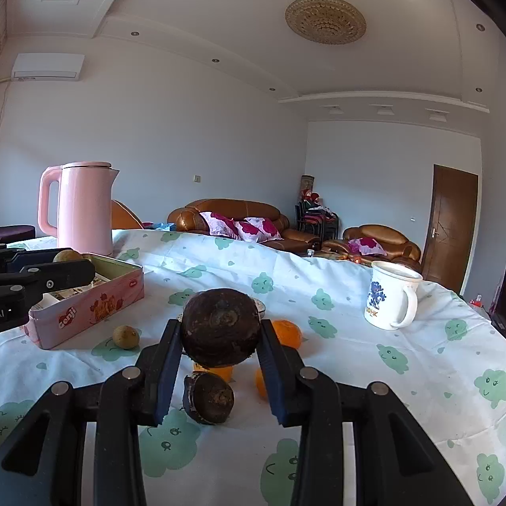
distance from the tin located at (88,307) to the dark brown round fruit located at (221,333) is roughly 0.227 meters
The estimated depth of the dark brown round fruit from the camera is 0.102 meters.
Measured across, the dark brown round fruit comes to 0.036 meters.
